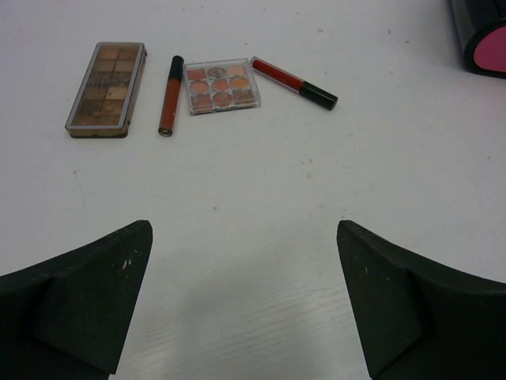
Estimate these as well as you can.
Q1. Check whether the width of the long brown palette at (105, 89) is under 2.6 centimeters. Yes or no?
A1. No

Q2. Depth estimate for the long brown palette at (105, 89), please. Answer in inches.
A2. Somewhere near 11.9 inches.

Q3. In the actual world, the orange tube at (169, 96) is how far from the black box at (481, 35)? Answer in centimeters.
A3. It comes to 32.3 centimeters.

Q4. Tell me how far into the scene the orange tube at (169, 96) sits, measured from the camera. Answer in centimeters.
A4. Approximately 29.8 centimeters.

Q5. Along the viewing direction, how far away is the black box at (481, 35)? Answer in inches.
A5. 12.4 inches or so.

